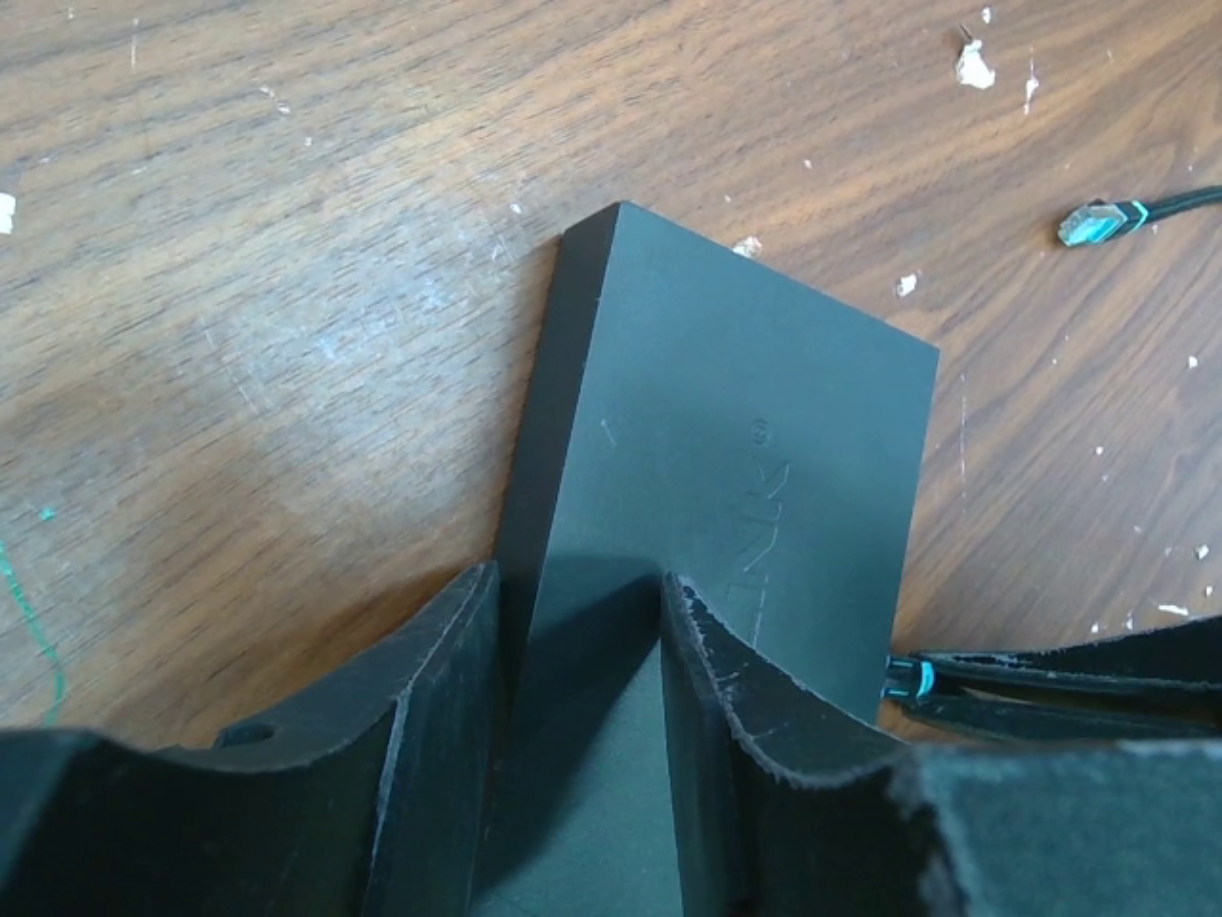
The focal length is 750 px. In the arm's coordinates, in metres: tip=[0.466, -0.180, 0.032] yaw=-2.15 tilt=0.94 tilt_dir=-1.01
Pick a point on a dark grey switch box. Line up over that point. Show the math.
Dark grey switch box: pixel (722, 421)
Going straight down, the gripper lands at: (582, 587)
Offset right in the picture: about 0.029 m
Offset up in the picture: about 0.033 m
Picture right, in the arm's axes = (cos(yaw), sin(yaw)) = (cos(-2.15), sin(-2.15)) = (-0.547, -0.837)
Picture up, in the arm's axes = (-sin(yaw), cos(yaw)) = (0.837, -0.547)
Move = offset right * picture right + offset up * picture up = 0.029 * (-0.547, -0.837) + 0.033 * (0.837, -0.547) = (0.012, -0.042) m
New position = tip + move = (0.466, -0.180) + (0.012, -0.042) = (0.478, -0.222) m
Length of the move = sqrt(0.012^2 + (-0.042)^2) = 0.044 m
Lined up before moving (within 0.02 m)? 0.044 >= 0.02, so no
